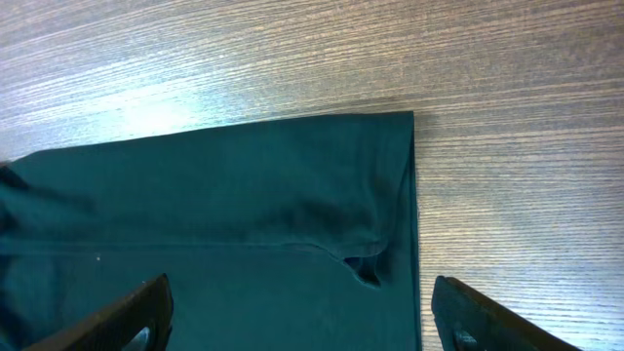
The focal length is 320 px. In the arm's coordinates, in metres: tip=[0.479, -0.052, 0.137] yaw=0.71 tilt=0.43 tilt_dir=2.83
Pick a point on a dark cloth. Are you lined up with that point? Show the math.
Dark cloth: at (221, 208)
Going straight down, the gripper lands at: (354, 210)
Gap right in the image ≈ -0.110 m
Gap up in the image ≈ -0.005 m
Image right, in the arm's axes = (cos(yaw), sin(yaw)) = (cos(0.71), sin(0.71)) = (0.758, 0.652)
Image up, in the arm's axes = (-sin(yaw), cos(yaw)) = (-0.652, 0.758)
Move = gap right × image right + gap up × image up = -0.110 × (0.758, 0.652) + (-0.005) × (-0.652, 0.758) = (-0.080, -0.076) m
Target = tip + move = (0.479, -0.052) + (-0.080, -0.076) = (0.399, -0.128) m
Distance to move = √((-0.080)² + (-0.076)²) = 0.110 m
Lined up (within 0.02 m)? 0.110 ≥ 0.02, so no
